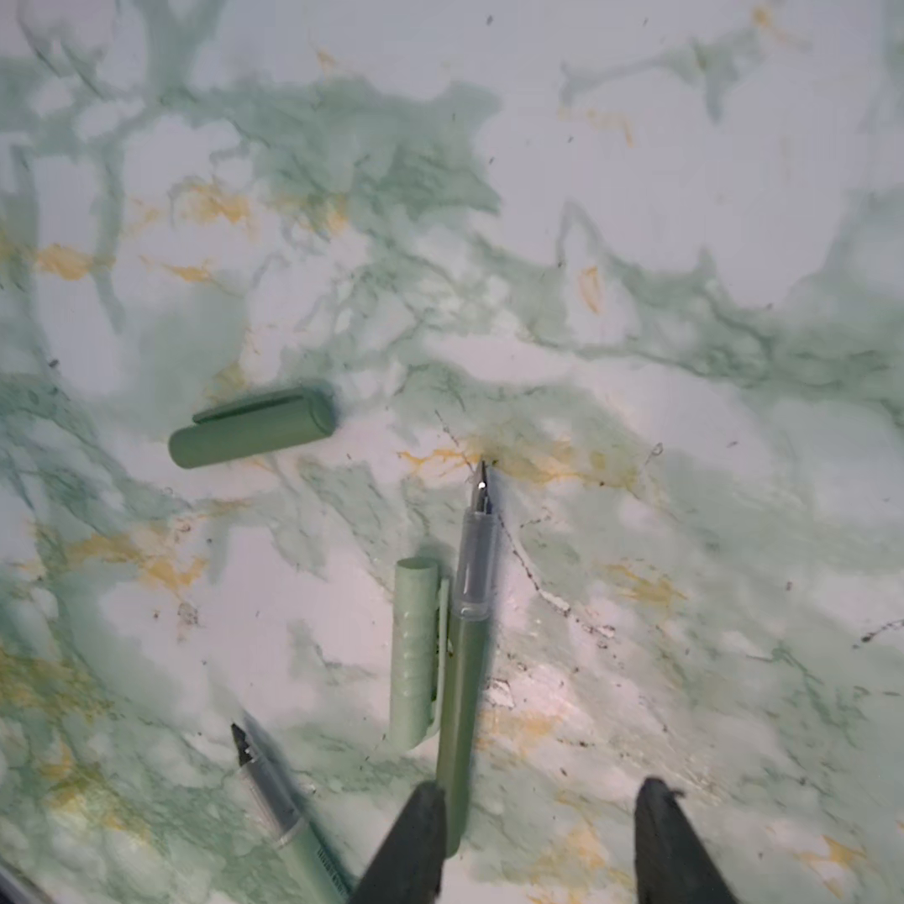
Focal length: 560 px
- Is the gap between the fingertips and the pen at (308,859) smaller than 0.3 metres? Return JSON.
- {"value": true}
